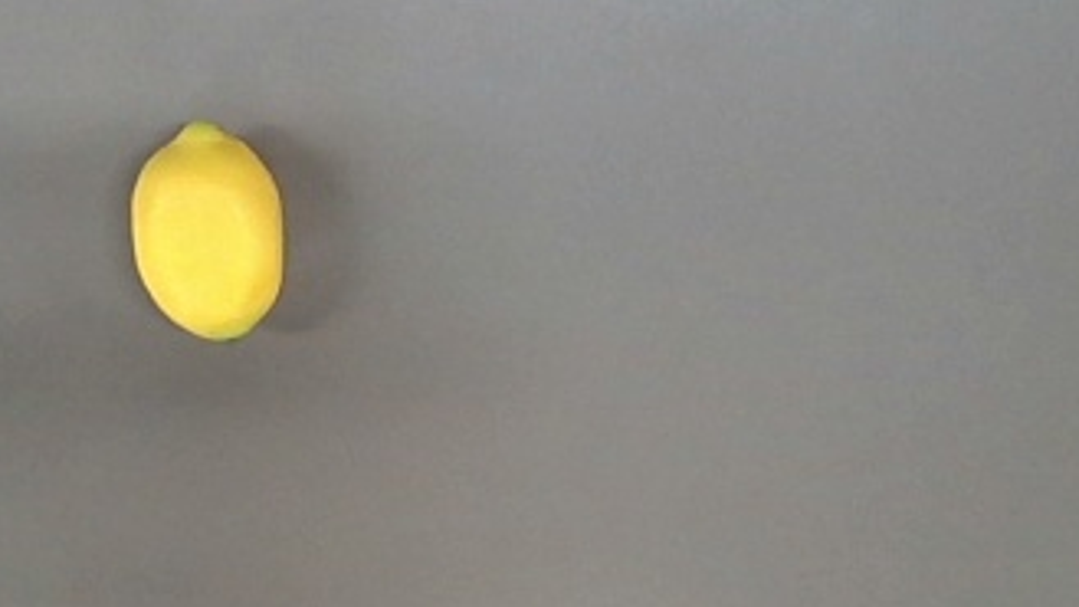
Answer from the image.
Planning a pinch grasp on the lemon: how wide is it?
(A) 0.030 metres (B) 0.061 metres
(B)

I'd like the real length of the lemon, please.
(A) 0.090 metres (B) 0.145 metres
(A)

